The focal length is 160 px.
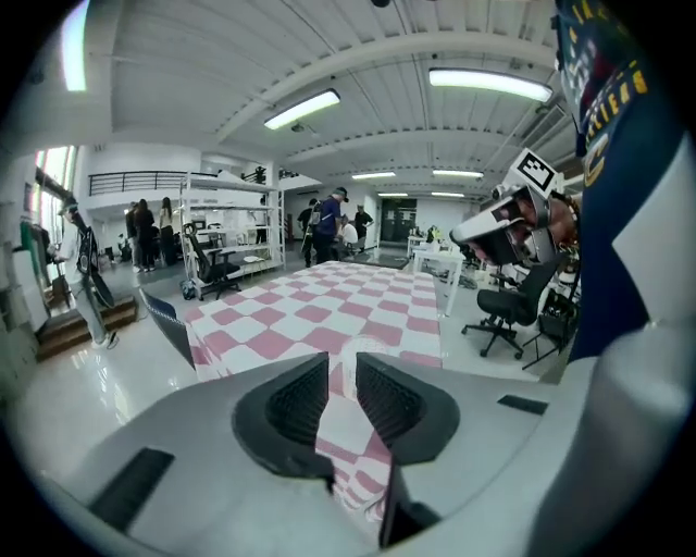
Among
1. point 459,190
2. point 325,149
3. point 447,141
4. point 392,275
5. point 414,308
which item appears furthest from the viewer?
point 459,190

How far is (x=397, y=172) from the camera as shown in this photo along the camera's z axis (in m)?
4.843

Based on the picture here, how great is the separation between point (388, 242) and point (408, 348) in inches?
235.37

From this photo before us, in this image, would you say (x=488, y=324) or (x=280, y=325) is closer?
(x=280, y=325)

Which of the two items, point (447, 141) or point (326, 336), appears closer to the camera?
point (326, 336)

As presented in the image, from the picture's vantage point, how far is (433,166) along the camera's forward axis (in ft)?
13.290

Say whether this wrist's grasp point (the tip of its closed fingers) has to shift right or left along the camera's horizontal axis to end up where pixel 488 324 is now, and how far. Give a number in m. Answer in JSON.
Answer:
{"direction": "right", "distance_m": 1.723}

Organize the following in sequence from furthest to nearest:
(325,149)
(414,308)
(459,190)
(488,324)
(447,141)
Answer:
(459,190), (325,149), (447,141), (488,324), (414,308)

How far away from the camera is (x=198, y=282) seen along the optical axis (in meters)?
2.038

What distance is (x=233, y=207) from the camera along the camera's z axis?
256.3 centimetres

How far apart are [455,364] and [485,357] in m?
0.373

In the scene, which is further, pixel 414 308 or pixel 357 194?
pixel 357 194

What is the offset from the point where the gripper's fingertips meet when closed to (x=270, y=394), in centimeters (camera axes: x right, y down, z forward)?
(-3.8, -0.6, -5.7)

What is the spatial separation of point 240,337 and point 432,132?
389.4 cm

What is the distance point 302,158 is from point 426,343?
4.661 meters

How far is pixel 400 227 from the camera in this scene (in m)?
5.752

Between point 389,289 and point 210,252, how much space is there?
2815mm

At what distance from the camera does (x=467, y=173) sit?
318.4 centimetres

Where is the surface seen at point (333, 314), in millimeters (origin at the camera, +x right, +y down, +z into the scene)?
(-34, 101, 410)

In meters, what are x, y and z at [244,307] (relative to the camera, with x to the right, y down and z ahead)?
(-0.290, 0.091, 0.417)

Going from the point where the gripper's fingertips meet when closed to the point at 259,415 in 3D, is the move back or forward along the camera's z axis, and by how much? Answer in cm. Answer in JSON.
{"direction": "back", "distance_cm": 6.5}

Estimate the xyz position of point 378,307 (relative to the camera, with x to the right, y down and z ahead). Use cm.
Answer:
(9.1, 9.0, 45.5)

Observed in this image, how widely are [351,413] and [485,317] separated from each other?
8.484 ft

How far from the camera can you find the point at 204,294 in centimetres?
206.2

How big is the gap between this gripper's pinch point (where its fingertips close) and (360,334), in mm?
238

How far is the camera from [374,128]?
253.1 cm

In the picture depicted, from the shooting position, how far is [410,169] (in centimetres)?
440.7
